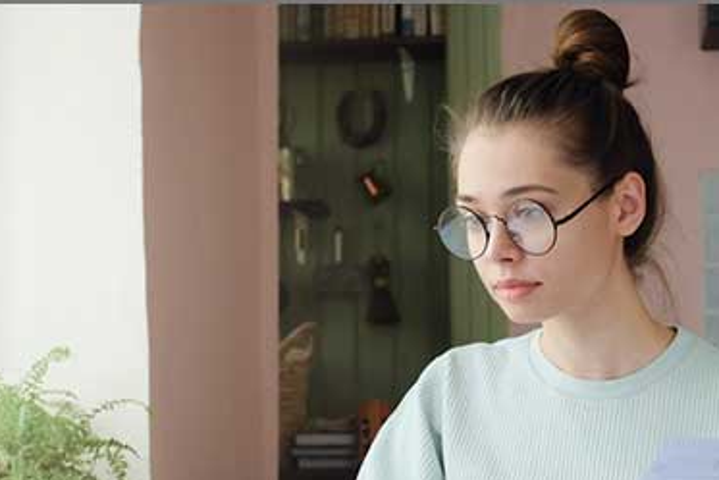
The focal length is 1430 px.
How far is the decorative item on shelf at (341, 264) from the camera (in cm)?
461.7
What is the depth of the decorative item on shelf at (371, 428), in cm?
398.2
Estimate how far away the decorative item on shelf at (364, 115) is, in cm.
462.5
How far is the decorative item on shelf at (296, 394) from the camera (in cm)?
393.2
